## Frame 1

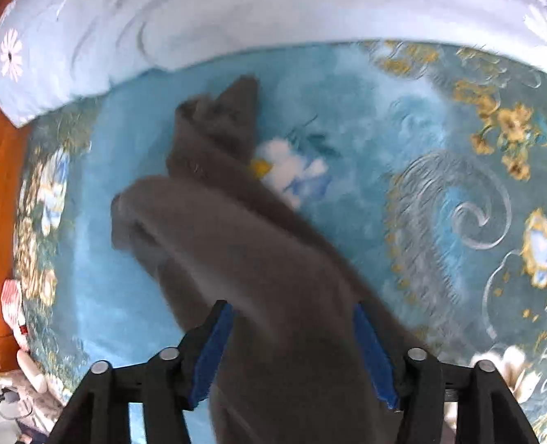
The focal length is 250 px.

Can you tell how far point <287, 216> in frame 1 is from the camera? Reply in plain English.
Point <287, 216> in frame 1 lies at roughly 226 millimetres from the camera.
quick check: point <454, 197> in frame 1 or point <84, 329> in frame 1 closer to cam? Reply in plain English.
Between point <454, 197> in frame 1 and point <84, 329> in frame 1, the one that comes first in depth is point <454, 197> in frame 1.
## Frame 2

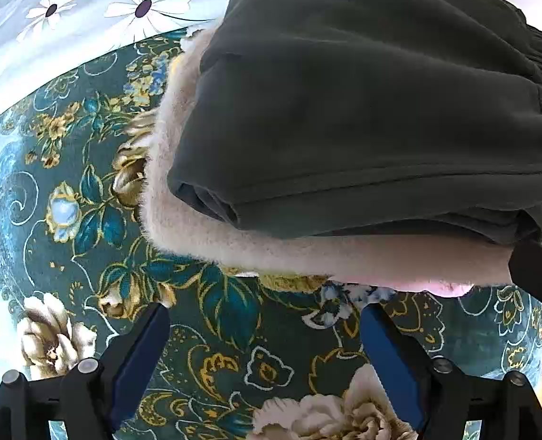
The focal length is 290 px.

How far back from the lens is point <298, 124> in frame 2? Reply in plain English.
Point <298, 124> in frame 2 appears at a camera distance of 109 millimetres.
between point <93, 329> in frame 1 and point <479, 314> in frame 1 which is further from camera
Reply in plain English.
Between point <93, 329> in frame 1 and point <479, 314> in frame 1, the more distant from the lens is point <93, 329> in frame 1.
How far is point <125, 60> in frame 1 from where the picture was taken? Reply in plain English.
The distance from the camera to point <125, 60> in frame 1 comes out to 306 millimetres.
